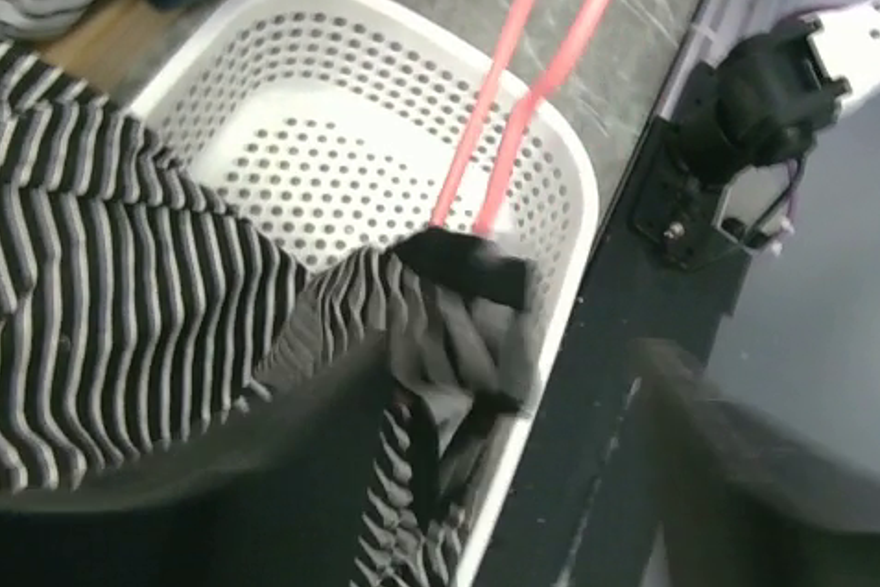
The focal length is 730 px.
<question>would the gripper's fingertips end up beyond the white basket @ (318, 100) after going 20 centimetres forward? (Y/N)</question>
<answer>N</answer>
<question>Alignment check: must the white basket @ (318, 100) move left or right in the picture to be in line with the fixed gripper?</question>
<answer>right</answer>
